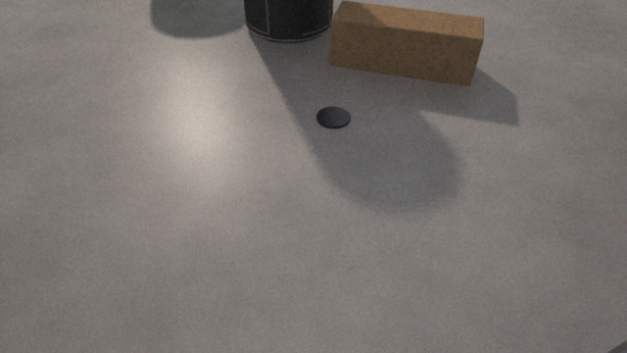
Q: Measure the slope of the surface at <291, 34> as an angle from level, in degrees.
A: 90 deg
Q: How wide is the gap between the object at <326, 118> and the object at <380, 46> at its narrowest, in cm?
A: 4.7 cm
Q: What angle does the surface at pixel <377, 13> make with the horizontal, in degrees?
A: 0 deg
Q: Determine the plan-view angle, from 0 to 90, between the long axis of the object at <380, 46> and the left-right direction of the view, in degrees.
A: 16 deg
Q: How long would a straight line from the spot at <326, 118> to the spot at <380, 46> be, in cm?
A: 6.6 cm
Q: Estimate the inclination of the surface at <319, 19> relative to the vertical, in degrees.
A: 0 deg
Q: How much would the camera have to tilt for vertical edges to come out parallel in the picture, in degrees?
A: 44 deg
